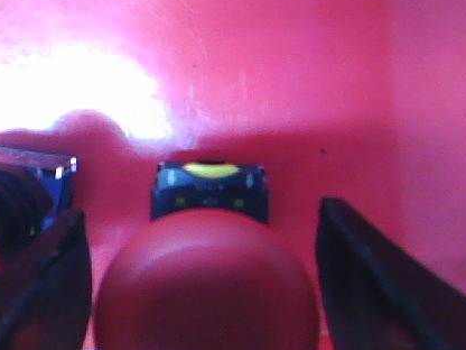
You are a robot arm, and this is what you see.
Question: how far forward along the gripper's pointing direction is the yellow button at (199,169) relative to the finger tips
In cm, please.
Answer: 2.9 cm

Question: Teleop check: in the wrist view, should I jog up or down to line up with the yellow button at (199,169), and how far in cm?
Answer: 0.3 cm up

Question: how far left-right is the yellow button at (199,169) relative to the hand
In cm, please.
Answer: 0.3 cm to the left

